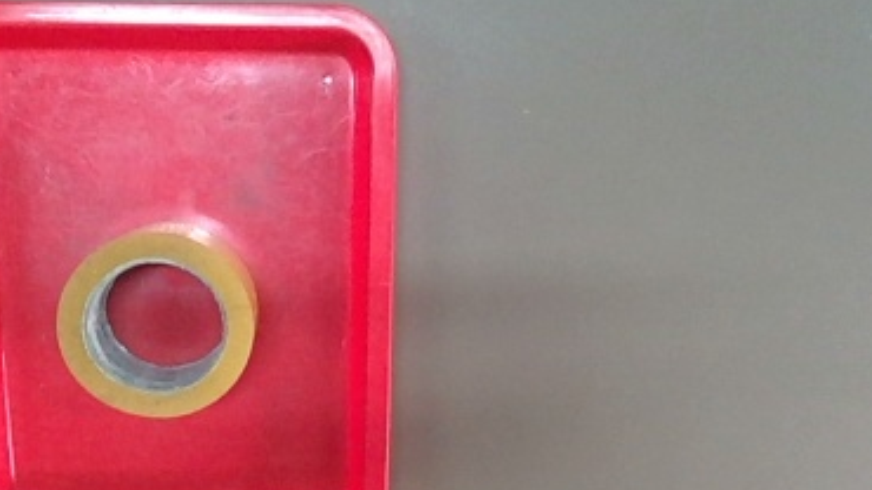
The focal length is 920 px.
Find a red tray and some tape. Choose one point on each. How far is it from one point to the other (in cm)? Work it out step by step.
Red tray: pixel (88, 123), depth ≈ 54.0 cm
Tape: pixel (140, 387), depth ≈ 53.7 cm
Offset in the image plane ≈ 15.9 cm
Depth offset = 54.0 − 53.7 = 0.3 cm
Distance = √(offset in the image plane² + depth offset²) = √(15.9² + 0.3²) = 15.9 cm
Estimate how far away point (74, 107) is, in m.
0.537
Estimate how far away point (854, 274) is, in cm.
57.6
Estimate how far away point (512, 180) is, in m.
0.556
